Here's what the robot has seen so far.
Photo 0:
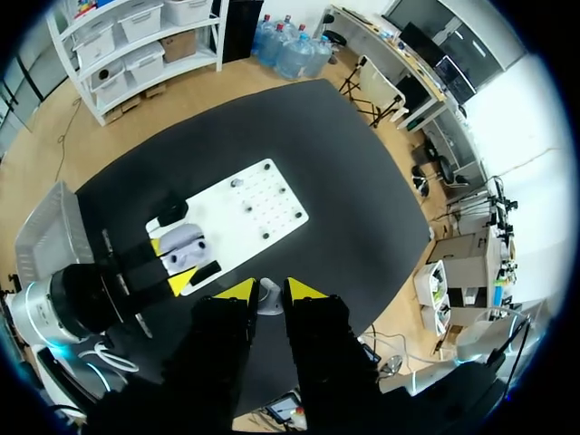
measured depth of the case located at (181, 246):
17.1 centimetres
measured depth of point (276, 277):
35.8 centimetres
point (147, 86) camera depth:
100.0 centimetres
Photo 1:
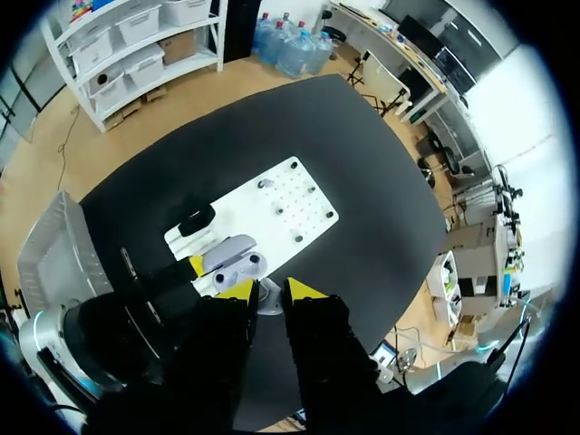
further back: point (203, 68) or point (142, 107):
point (203, 68)
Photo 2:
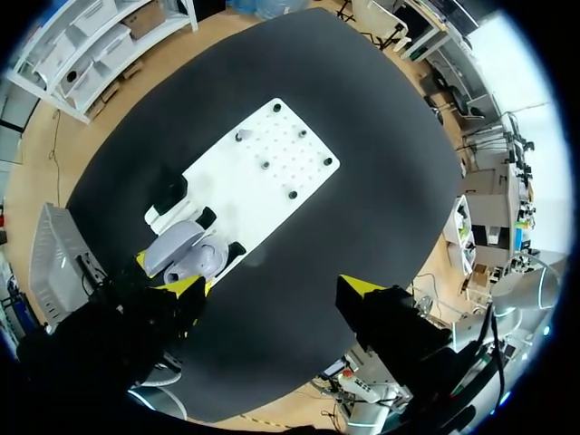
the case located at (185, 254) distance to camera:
10.7 centimetres
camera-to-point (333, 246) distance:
30.9 centimetres
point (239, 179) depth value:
27.7 centimetres
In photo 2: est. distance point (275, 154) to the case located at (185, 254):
21.7 centimetres
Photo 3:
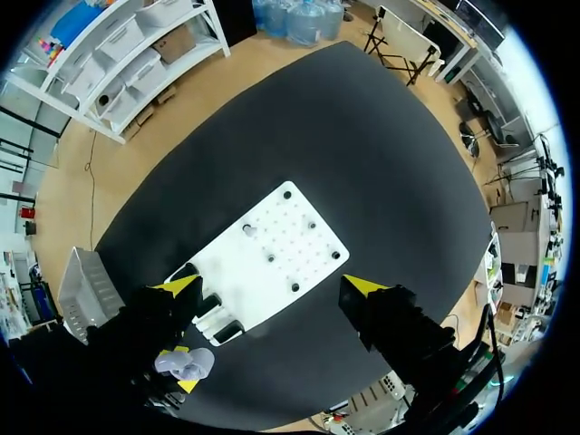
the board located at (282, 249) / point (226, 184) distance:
14.1 centimetres
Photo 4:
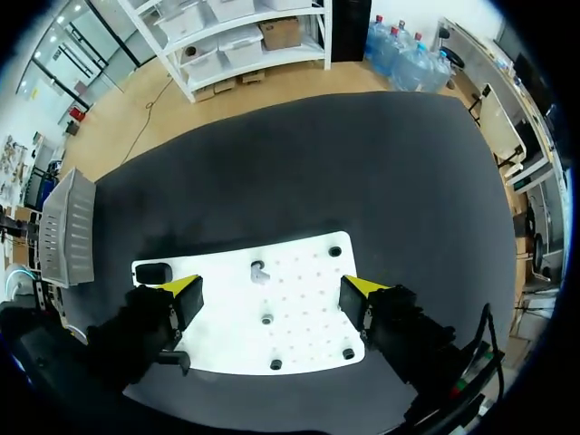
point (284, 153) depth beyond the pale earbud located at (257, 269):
6.4 centimetres
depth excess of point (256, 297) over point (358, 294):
10.8 centimetres
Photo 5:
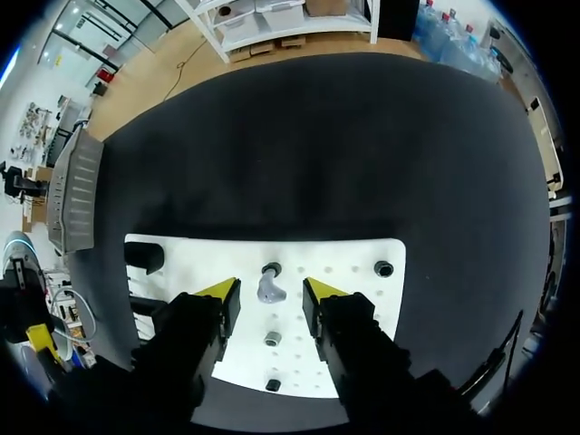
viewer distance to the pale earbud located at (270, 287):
10.9 centimetres
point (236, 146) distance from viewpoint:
16.5 centimetres
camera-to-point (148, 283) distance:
17.1 centimetres
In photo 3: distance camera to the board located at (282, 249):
29.1 centimetres
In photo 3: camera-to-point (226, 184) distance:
31.1 centimetres
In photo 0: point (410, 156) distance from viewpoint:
172.0 centimetres
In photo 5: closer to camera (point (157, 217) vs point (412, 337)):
point (412, 337)
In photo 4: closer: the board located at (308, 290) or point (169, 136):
the board located at (308, 290)
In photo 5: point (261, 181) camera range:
15.5 centimetres
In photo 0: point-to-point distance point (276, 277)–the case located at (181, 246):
23.0 centimetres
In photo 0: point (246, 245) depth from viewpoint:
35.2 centimetres
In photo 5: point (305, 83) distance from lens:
15.3 centimetres
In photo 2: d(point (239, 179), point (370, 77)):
37.2 centimetres
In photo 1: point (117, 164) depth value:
98.2 centimetres
